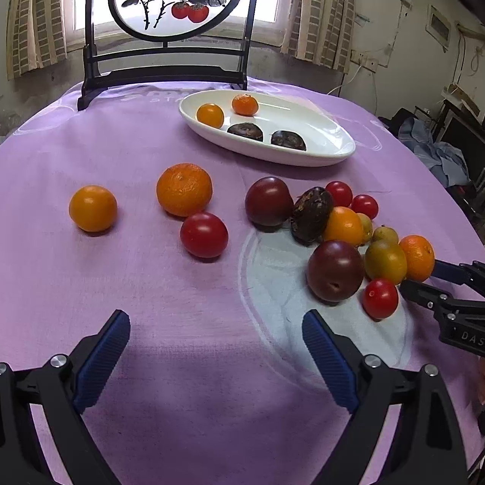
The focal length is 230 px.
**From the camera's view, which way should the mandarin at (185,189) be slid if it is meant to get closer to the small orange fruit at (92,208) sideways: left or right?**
Left.

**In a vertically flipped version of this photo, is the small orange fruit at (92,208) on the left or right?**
Left.

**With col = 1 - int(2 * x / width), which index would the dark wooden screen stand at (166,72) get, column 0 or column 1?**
Column 1.

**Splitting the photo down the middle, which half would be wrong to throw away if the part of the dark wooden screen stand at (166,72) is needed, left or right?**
Left.

